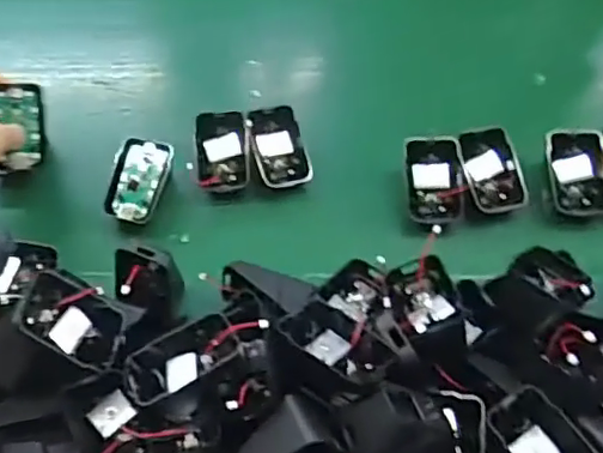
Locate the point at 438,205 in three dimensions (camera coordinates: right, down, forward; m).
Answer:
(0.110, -0.018, 0.547)

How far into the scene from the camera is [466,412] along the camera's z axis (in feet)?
1.409

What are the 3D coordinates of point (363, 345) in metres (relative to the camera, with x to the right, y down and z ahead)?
(0.038, 0.074, 0.423)

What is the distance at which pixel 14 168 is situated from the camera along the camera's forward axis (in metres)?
0.523

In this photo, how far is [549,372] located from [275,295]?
178 millimetres

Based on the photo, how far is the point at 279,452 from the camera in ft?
1.260

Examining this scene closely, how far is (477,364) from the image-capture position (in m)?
0.438

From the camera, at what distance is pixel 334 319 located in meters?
0.437

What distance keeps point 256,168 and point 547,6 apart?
1.164ft

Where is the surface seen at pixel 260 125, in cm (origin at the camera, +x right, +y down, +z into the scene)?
(-3.6, -8.7, 56.6)

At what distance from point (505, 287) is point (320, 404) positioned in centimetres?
14.6

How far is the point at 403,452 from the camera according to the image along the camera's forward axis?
1.327 ft

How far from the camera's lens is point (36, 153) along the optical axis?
523 mm

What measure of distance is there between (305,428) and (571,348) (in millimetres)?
171

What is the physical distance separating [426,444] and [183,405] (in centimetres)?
14.9

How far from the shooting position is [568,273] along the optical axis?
0.465m

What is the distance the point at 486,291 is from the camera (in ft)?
1.525

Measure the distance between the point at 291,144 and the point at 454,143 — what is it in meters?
0.133
